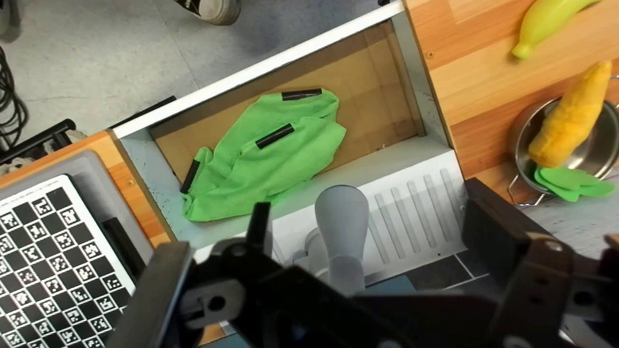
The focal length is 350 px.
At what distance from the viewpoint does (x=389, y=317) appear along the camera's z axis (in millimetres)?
84

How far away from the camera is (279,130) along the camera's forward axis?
0.432 meters

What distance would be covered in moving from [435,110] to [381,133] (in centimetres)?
9.6

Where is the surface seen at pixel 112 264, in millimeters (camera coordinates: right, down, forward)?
(-215, 100, 388)

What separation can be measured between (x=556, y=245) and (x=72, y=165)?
0.422m

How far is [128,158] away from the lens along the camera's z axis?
1.305ft

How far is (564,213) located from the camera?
331mm

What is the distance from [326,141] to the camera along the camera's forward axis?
41.6cm

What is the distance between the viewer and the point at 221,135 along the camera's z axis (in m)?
0.458

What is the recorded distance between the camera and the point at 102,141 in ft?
1.252

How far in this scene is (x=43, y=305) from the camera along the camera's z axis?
1.329ft

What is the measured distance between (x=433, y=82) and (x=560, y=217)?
0.561 feet

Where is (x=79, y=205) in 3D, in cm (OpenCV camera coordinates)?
(-23.6, 3.3, 36.5)

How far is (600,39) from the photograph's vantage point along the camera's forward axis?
31.4cm

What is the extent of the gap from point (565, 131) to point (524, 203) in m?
0.084

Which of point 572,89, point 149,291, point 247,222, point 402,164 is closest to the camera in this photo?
point 149,291

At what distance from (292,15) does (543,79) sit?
0.665 metres

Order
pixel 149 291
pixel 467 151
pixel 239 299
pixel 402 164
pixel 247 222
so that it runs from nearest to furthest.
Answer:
pixel 149 291, pixel 239 299, pixel 467 151, pixel 402 164, pixel 247 222

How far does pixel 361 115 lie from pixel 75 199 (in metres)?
0.332

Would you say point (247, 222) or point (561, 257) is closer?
point (561, 257)

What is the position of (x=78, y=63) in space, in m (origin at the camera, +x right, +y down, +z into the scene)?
(-0.594, -0.285, 0.913)

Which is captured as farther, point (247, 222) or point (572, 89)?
point (247, 222)

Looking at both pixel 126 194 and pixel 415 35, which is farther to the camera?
pixel 126 194
